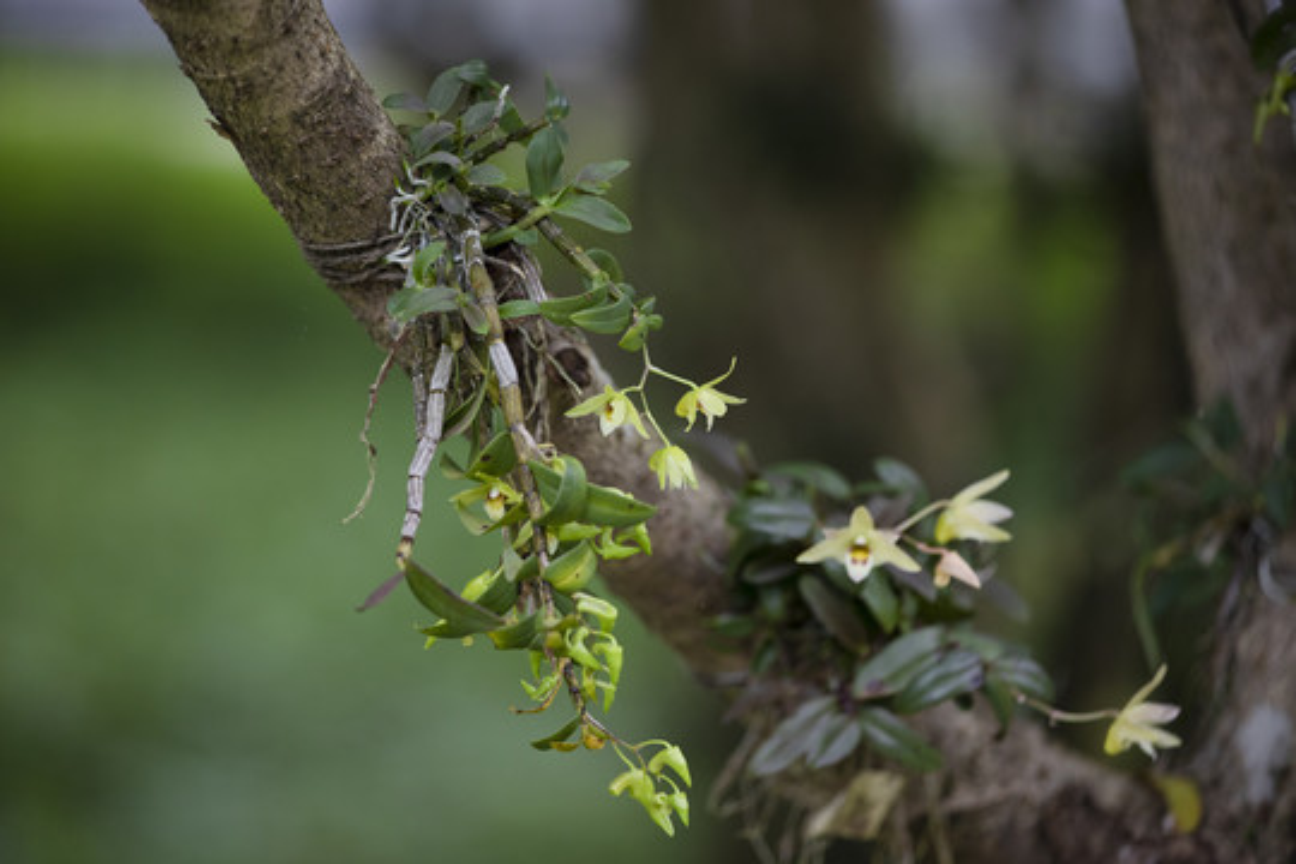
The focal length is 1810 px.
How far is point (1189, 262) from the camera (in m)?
0.777
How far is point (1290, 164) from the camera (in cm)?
72.4
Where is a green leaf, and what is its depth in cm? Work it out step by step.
Location: (450, 603)
Edges: (406, 574), (490, 630)
Span in pixels = sqrt((490 - 406)^2 + (630 - 574)^2) = 101 px
Actual span ≈ 2.8 cm
Depth = focal length * actual span / span in pixels = 1810 * 2.8 / 101 = 50.2 cm
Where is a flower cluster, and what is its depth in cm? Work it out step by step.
Location: (949, 529)
Edges: (800, 562), (1011, 514)
Span in pixels = sqrt((1011 - 800)^2 + (562 - 514)^2) = 216 px
Actual span ≈ 7.3 cm
Depth = focal length * actual span / span in pixels = 1810 * 7.3 / 216 = 61.2 cm
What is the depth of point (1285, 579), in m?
0.745
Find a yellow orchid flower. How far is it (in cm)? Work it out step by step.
Location: (860, 548)
Edges: (798, 555), (918, 565)
Span in pixels = sqrt((918 - 798)^2 + (565 - 555)^2) = 120 px
Actual span ≈ 4.1 cm
Depth = focal length * actual span / span in pixels = 1810 * 4.1 / 120 = 61.8 cm
